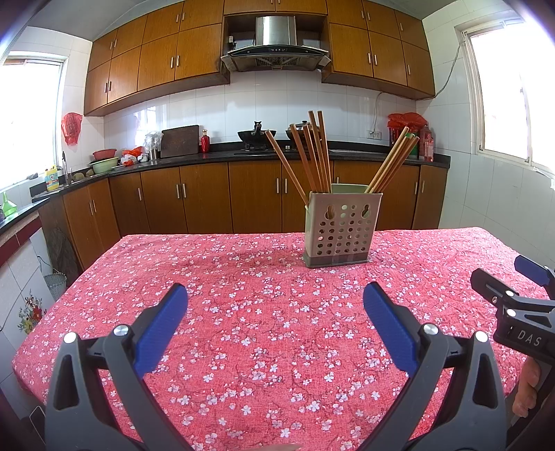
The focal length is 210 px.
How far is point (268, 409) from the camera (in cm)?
14.9
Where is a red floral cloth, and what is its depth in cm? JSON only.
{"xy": [276, 354], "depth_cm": 21.6}
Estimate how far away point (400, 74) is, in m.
1.33
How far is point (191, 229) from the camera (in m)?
1.64
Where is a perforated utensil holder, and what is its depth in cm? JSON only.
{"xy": [340, 226], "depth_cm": 36.1}
